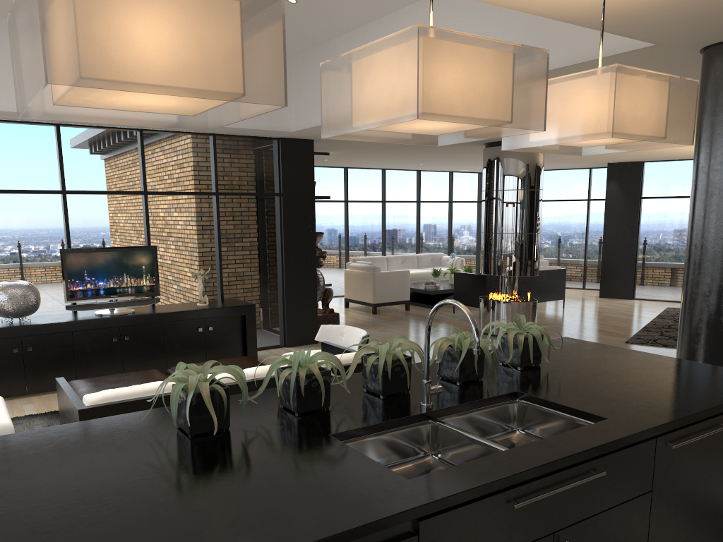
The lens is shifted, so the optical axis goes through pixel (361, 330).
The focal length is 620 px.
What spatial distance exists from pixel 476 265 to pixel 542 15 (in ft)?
41.9

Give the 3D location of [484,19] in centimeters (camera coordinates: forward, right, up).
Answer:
(472, 93, 236)

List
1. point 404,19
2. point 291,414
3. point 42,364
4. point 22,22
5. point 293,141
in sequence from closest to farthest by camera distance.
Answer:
point 22,22 < point 291,414 < point 404,19 < point 42,364 < point 293,141

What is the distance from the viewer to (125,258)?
265 inches

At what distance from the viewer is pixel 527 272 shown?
869 centimetres

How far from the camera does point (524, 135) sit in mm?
2595

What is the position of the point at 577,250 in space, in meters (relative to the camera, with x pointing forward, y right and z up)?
(14.40, 5.00, 1.86)

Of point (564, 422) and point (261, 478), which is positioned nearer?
point (261, 478)

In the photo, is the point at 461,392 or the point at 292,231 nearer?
the point at 461,392

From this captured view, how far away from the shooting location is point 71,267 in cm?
644

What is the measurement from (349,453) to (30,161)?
6150mm

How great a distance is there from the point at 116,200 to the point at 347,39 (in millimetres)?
3105

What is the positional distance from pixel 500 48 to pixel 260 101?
0.84m

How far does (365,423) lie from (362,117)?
3.32ft

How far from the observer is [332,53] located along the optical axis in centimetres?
650

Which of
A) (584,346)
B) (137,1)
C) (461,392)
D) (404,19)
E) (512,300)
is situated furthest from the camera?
(512,300)

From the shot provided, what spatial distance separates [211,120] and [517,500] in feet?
4.82

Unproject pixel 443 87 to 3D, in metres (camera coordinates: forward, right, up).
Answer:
(1.81, 0.24, 0.70)

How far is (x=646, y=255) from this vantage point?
12.5m

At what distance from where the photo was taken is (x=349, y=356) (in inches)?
173

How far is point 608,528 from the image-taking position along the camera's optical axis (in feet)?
6.64

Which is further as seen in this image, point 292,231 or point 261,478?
point 292,231

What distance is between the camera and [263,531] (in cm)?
142
